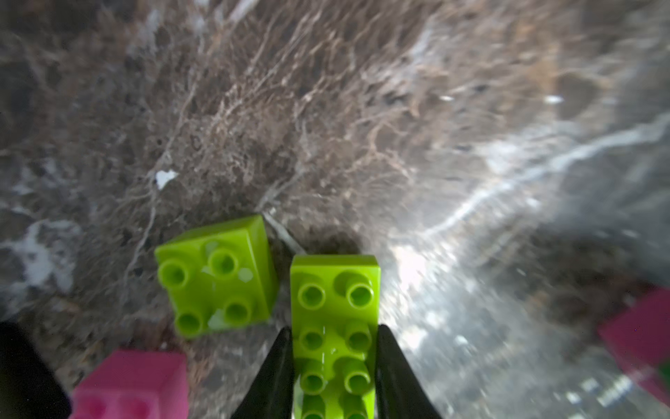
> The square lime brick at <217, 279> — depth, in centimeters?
Approximately 7.6 centimeters.
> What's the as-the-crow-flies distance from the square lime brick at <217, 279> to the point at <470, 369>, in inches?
Approximately 4.6 inches.
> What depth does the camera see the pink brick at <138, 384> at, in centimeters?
9.0 centimeters or so.
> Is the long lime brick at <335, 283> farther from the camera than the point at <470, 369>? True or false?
False.
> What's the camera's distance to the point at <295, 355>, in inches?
I'd estimate 3.3 inches.
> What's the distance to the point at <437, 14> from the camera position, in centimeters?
It's roughly 8.2 centimeters from the lens.
